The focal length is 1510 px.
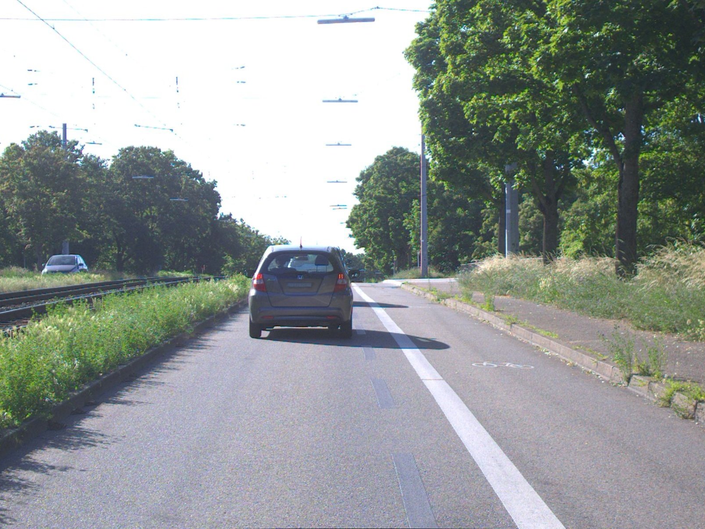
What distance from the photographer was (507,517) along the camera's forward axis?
8.43 m

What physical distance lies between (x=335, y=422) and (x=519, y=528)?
4.63m

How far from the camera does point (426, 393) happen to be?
586 inches

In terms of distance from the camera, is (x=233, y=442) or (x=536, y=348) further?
(x=536, y=348)

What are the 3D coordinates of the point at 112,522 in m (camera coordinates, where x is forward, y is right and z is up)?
(8.10, -1.29, -1.37)

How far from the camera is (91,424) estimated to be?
12.5m

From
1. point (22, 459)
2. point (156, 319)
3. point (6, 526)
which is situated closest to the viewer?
point (6, 526)

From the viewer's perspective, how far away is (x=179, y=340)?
21131 mm

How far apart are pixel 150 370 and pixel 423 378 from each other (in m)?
3.27

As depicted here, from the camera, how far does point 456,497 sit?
353 inches

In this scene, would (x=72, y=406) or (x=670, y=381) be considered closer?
(x=72, y=406)

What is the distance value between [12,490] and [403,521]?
8.29ft

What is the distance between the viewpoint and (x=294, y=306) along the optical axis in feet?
76.0

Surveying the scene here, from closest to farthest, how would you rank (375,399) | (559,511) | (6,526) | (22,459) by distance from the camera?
(6,526)
(559,511)
(22,459)
(375,399)

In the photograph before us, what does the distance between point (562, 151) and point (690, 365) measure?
25982 millimetres

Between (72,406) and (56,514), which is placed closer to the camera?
(56,514)

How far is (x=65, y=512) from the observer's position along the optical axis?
839 centimetres

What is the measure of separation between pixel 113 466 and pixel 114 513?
1.70m

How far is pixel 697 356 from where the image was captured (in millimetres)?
18284

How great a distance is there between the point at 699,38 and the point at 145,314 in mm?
8511

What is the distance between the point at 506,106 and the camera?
3523cm

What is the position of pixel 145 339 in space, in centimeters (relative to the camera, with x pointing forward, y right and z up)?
(1859, -254, -92)

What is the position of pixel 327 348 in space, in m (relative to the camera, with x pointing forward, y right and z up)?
(21.19, -0.36, -1.16)
